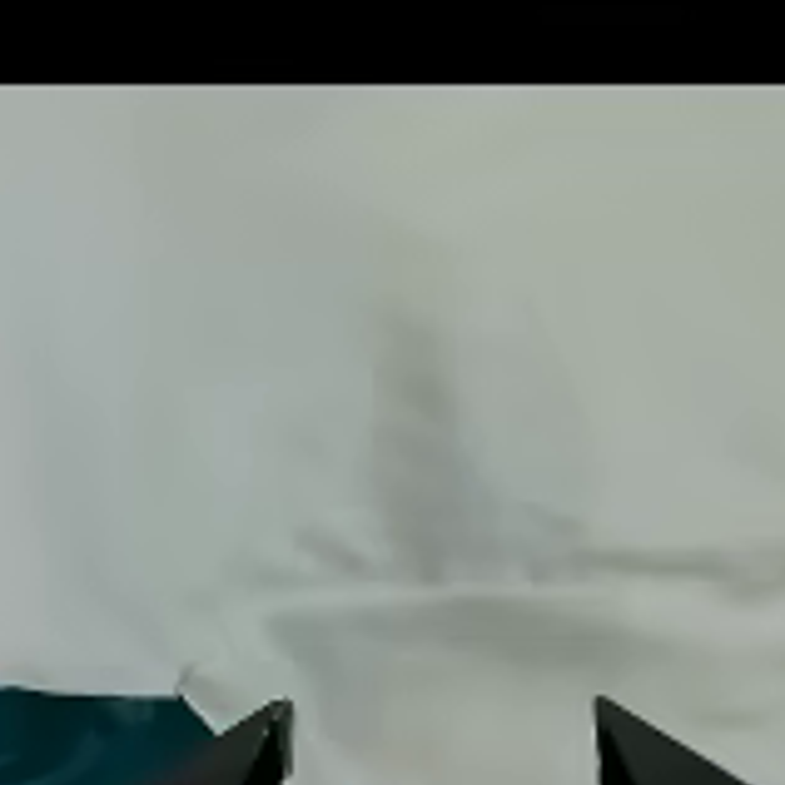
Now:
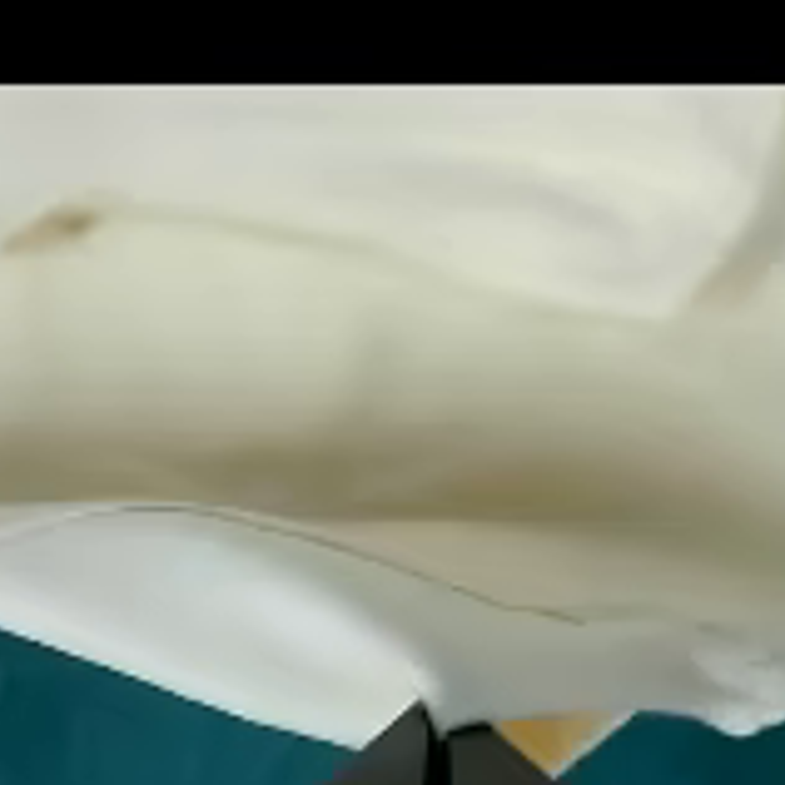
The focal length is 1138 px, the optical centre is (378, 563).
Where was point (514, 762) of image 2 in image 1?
on the gripper
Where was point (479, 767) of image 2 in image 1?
on the gripper
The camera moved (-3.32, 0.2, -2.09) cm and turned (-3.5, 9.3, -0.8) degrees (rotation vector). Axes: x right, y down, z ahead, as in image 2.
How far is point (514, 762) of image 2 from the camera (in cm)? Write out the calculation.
In image 1: it moves with the camera, so can't triangulate
Estimated depth: about 14.3 cm
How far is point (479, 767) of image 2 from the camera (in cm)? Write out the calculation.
In image 1: it moves with the camera, so can't triangulate
Estimated depth: about 14.2 cm
